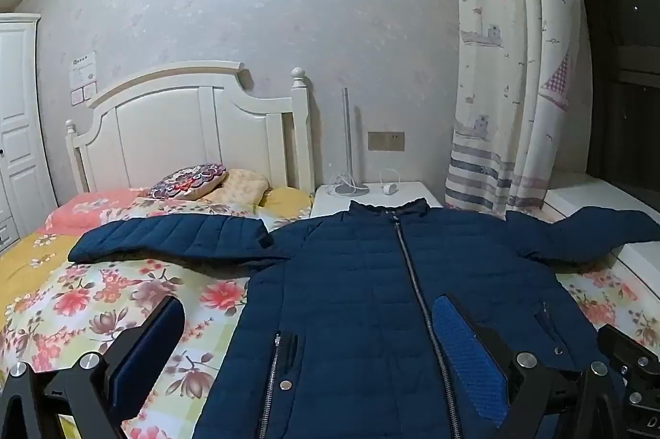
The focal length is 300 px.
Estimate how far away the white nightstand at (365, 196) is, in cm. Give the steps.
Physical span ≈ 52.9 cm
Edges: (314, 201), (430, 191)
Apparent span = √((430 - 314)² + (201 - 191)²) = 116 px
Distance from the camera = focal length × physical span / apparent span = 300 × 52.9 / 116 = 136.8 cm
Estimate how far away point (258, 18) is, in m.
1.17
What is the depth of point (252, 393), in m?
0.28
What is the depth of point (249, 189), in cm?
124.6
